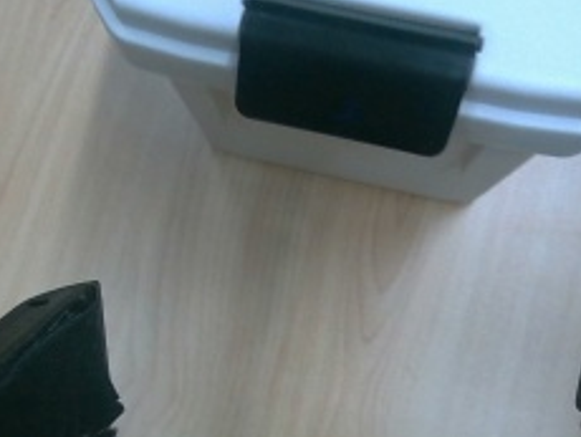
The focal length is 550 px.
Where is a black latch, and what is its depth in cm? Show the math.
Position in the image: (349, 74)
Opposite edges: (240, 51), (463, 95)
Size in pixels = √((463 - 240)² + (95 - 51)²) = 227 px
Physical size ≈ 6.6 cm
Distance from the camera = focal length × physical size / size in pixels = 550 × 6.6 / 227 = 16.0 cm
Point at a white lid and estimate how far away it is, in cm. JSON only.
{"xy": [562, 71], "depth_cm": 15.6}
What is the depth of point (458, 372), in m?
0.290
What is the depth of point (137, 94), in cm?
31.4
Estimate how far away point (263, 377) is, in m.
0.296
